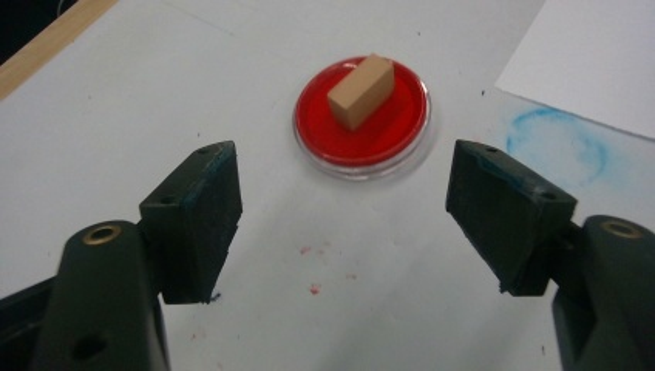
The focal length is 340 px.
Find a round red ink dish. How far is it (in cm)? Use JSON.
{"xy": [345, 135], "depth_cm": 18.9}
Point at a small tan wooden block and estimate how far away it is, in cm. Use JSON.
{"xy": [363, 91], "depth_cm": 16.9}
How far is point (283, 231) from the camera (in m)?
0.19
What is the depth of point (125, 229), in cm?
7.3
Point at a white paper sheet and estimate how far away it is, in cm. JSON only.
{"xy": [592, 57], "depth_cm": 19.0}
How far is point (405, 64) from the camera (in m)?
0.22
